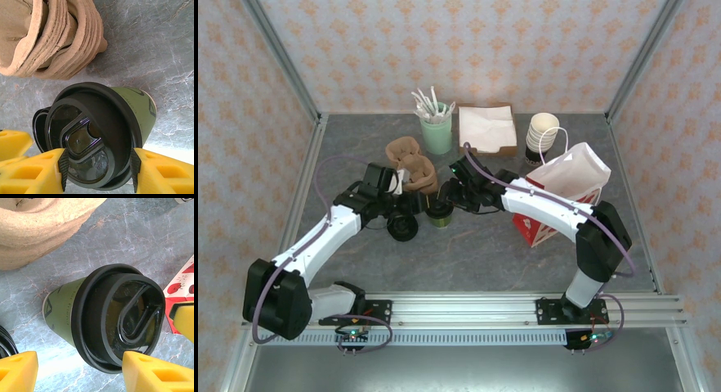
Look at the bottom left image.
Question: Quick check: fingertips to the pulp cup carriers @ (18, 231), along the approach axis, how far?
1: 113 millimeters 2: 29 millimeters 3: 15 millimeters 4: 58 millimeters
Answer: 3

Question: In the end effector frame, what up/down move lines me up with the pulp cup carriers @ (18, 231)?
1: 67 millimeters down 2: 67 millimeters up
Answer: 2

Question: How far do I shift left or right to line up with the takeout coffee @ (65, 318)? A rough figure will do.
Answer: 12 millimeters to the left

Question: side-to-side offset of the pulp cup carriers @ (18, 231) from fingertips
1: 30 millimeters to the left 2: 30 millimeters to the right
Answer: 1

